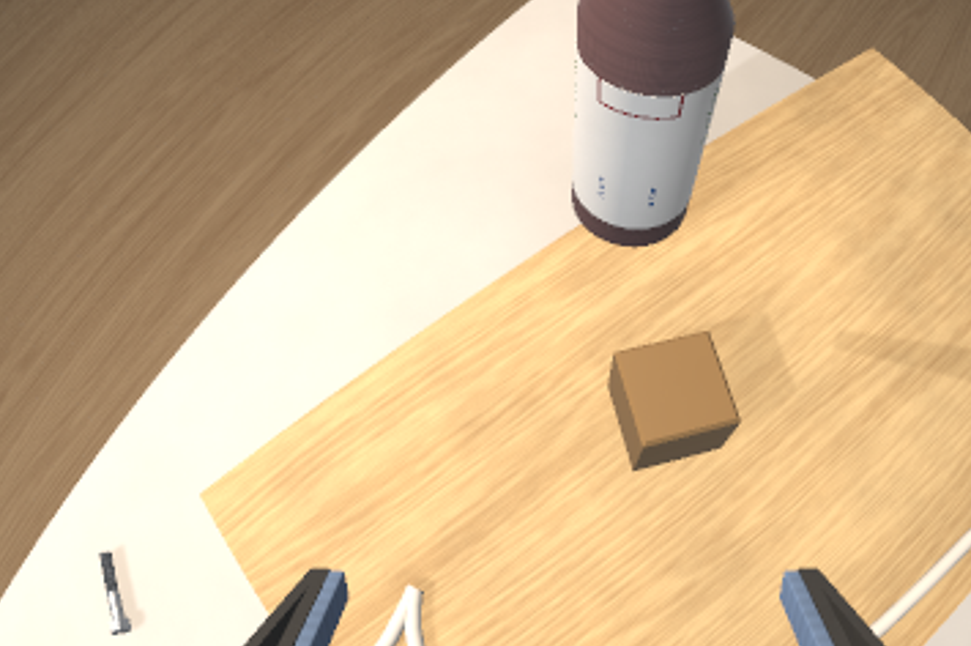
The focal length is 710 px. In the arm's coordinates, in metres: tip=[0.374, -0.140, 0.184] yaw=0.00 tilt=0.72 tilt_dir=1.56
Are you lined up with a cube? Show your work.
Cube: at (671, 401)
Spot straight below the gripper: (560, 622)
Error right in the image: about 0.038 m
Error up in the image: about 0.074 m
Image right, in the arm's axes = (cos(yaw), sin(yaw)) = (cos(0.00), sin(0.00)) = (1.000, 0.000)
Image up, in the arm's axes = (-sin(yaw), cos(yaw)) = (0.000, 1.000)
Move = error right * image right + error up * image up = 0.038 * (1.000, 0.000) + 0.074 * (0.000, 1.000) = (0.038, 0.074) m
Goal = tip + move = (0.374, -0.140) + (0.038, 0.074) = (0.412, -0.066) m
Distance to move = sqrt(0.038^2 + 0.074^2) = 0.083 m
Lined up (within 0.02 m)? 0.083 >= 0.02, so no
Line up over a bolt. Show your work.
Bolt: at (113, 598)
Spot straight below the gripper: (560, 622)
Error right in the image: about -0.187 m
Error up in the image: about -0.002 m
Image right, in the arm's axes = (cos(yaw), sin(yaw)) = (cos(0.00), sin(0.00)) = (1.000, 0.000)
Image up, in the arm's axes = (-sin(yaw), cos(yaw)) = (0.000, 1.000)
Move = error right * image right + error up * image up = -0.187 * (1.000, 0.000) + (-0.002) * (0.000, 1.000) = (-0.187, -0.002) m
Goal = tip + move = (0.374, -0.140) + (-0.187, -0.002) = (0.187, -0.142) m
Distance to move = sqrt((-0.187)^2 + (-0.002)^2) = 0.187 m
Already lined up (within 0.02 m)? 0.187 >= 0.02, so no
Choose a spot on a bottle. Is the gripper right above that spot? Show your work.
Bottle: at (649, 61)
Spot straight below the gripper: (560, 622)
Error right in the image: about 0.027 m
Error up in the image: about 0.160 m
Image right, in the arm's axes = (cos(yaw), sin(yaw)) = (cos(0.00), sin(0.00)) = (1.000, 0.000)
Image up, in the arm's axes = (-sin(yaw), cos(yaw)) = (0.000, 1.000)
Move = error right * image right + error up * image up = 0.027 * (1.000, 0.000) + 0.160 * (0.000, 1.000) = (0.027, 0.160) m
Goal = tip + move = (0.374, -0.140) + (0.027, 0.160) = (0.401, 0.020) m
Distance to move = sqrt(0.027^2 + 0.160^2) = 0.162 m
Lined up (within 0.02 m)? 0.162 >= 0.02, so no
